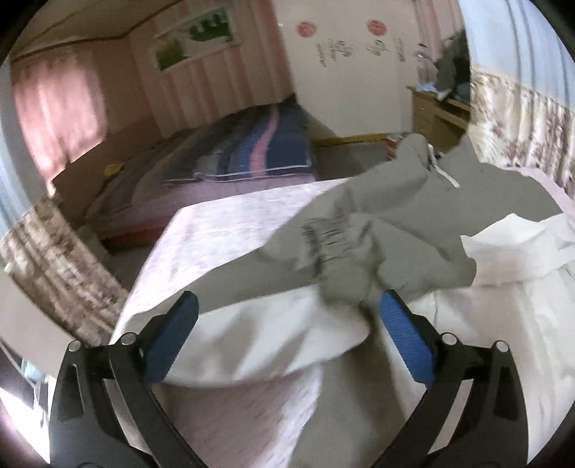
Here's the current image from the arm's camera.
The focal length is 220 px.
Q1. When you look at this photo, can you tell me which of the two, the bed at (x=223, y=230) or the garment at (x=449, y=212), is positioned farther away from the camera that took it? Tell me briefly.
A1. I think the bed.

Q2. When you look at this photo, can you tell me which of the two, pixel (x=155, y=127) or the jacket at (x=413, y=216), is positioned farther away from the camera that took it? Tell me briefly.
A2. I think pixel (x=155, y=127).

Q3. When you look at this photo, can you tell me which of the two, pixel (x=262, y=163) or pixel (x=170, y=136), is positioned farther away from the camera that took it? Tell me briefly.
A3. I think pixel (x=170, y=136).

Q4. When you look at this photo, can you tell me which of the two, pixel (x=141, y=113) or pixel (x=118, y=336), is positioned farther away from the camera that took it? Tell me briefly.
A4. I think pixel (x=141, y=113).

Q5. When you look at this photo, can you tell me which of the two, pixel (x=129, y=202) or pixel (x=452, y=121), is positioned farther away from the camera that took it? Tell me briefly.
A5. I think pixel (x=129, y=202).

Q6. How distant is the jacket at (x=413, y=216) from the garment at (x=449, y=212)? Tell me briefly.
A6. Just about 5.4 cm.

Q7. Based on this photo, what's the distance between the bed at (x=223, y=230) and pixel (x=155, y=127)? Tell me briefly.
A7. It comes to 340.6 cm.

